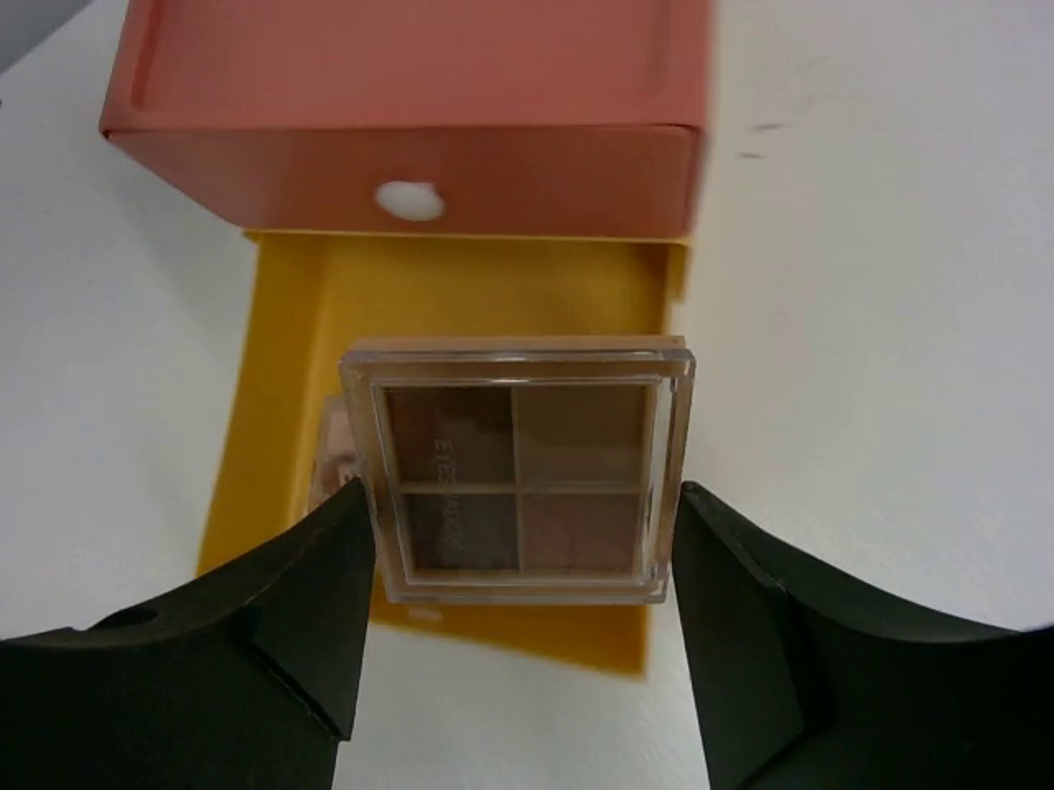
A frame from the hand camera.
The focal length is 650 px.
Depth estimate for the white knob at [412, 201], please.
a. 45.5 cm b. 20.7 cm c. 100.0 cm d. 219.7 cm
b. 20.7 cm
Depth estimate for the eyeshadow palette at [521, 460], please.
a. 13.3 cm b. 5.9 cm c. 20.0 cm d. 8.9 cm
a. 13.3 cm
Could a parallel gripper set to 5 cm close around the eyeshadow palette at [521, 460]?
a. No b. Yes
a. No
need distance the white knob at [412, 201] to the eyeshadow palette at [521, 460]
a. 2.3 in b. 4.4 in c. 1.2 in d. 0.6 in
b. 4.4 in
